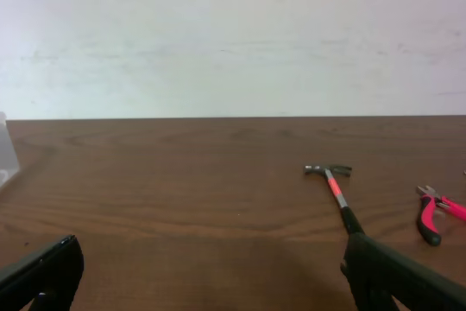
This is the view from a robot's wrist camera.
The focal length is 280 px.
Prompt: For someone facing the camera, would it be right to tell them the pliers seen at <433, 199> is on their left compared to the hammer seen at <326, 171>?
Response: yes

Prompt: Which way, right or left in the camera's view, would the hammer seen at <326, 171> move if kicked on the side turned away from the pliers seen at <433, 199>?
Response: right

